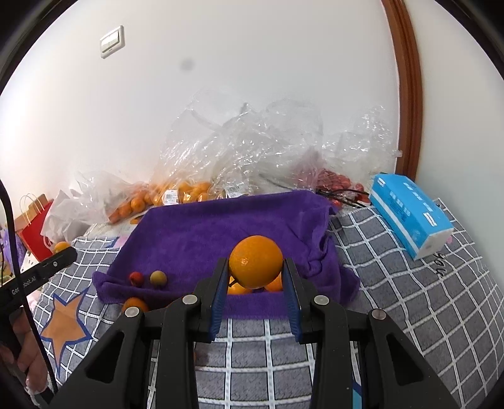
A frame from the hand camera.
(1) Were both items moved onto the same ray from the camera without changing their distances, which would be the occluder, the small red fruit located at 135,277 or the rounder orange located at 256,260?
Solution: the rounder orange
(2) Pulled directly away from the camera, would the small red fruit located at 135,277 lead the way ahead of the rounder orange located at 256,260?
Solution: yes
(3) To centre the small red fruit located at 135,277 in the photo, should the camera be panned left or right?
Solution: left
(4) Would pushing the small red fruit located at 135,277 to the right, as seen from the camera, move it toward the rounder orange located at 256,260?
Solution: yes
